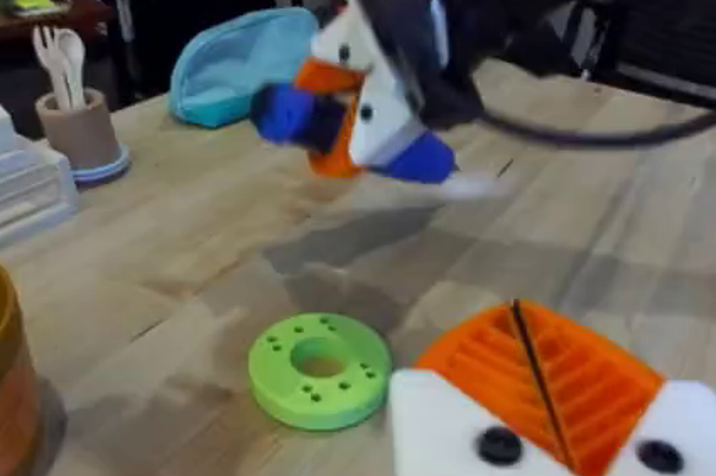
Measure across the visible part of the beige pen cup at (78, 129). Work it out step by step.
Physical size: about 5.6 cm
Edge pixels: (47, 138), (111, 120)
Apparent size = sqrt((111 - 47)^2 + (138 - 120)^2) = 66 px
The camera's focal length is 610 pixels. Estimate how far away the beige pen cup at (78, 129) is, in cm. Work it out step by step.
Depth = focal length * physical size / apparent size = 610 * 5.6 / 66 = 51.8 cm
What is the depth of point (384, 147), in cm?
39.5
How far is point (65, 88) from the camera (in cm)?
55.5
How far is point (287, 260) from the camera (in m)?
0.495
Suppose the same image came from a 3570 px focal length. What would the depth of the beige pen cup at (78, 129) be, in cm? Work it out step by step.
Depth = focal length * physical size / apparent size = 3570 * 5.6 / 66 = 302.9 cm
